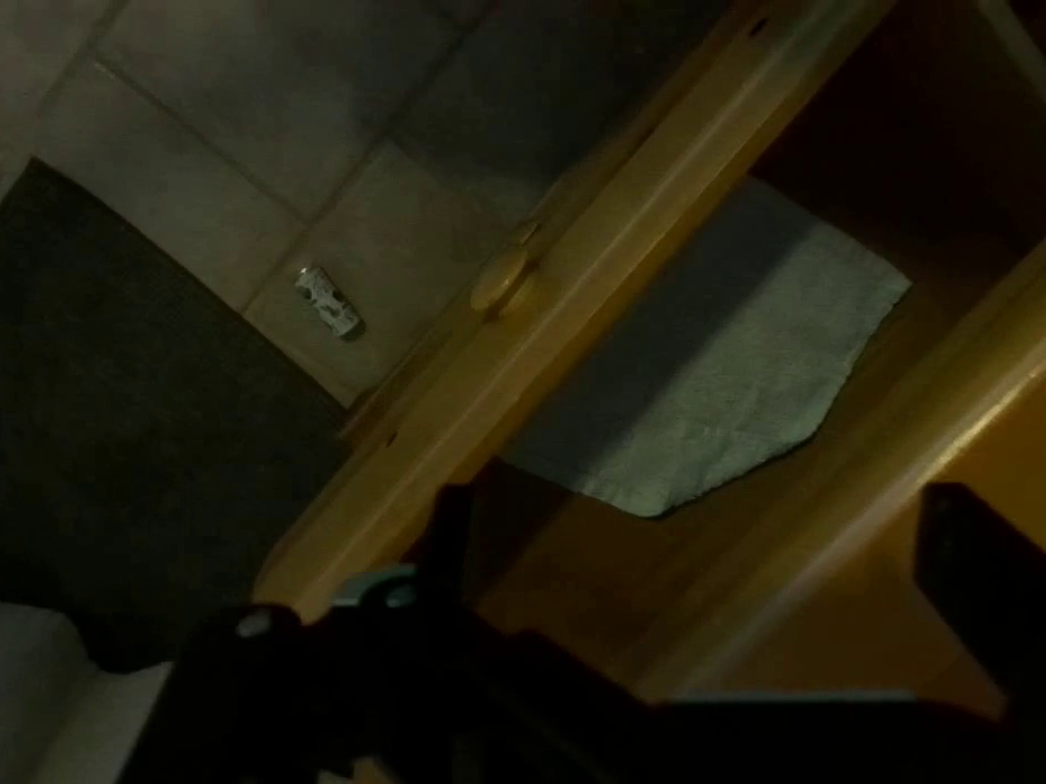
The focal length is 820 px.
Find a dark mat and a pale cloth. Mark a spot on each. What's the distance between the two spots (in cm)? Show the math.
Dark mat: at (84, 423), depth ≈ 112.4 cm
Pale cloth: at (732, 345), depth ≈ 53.9 cm
Offset in the image plane ≈ 75.9 cm
Depth offset = 112.4 − 53.9 = 58.5 cm
Distance = √(offset in the image plane² + depth offset²) = √(75.9² + 58.5²) = 95.8 cm
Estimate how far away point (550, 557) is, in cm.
59.1
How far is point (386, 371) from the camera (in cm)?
117.9
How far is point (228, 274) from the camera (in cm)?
108.7
